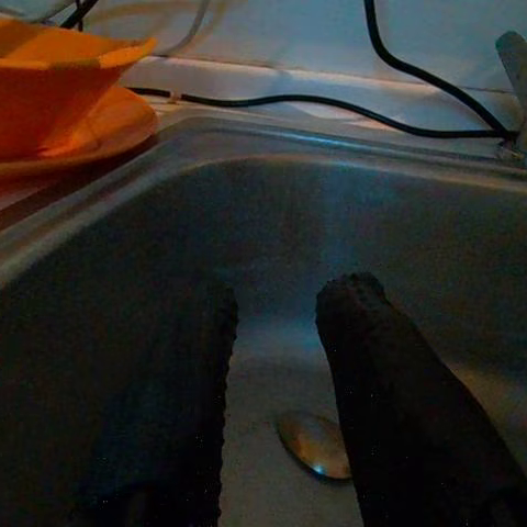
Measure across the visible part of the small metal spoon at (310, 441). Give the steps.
Real span ≈ 4.5 cm
Endpoints: (303, 411), (319, 475)
Apparent span = √((319 − 303)² + (475 − 411)²) = 66 px
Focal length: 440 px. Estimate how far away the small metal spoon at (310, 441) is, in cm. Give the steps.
Depth = focal length × real span / apparent span = 440 × 4.5 / 66 = 30.0 cm
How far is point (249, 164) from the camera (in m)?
0.314
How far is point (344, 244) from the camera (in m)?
0.329
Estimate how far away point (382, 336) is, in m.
0.075
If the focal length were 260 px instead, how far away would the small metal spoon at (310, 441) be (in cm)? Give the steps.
Depth = focal length × real span / apparent span = 260 × 4.5 / 66 = 17.7 cm
